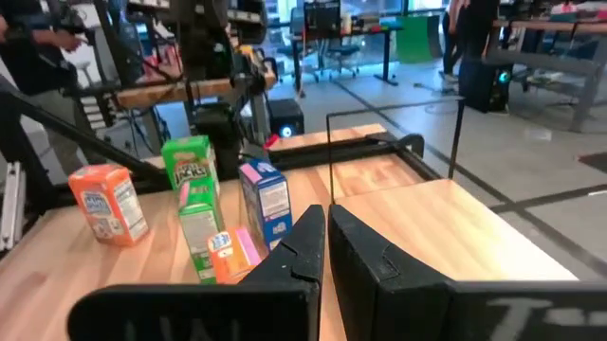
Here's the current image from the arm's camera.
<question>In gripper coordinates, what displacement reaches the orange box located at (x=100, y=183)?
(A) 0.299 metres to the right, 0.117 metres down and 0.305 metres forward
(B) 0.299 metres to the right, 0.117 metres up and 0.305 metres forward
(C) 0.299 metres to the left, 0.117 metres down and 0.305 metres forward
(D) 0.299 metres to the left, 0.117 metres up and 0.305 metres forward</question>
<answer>(C)</answer>
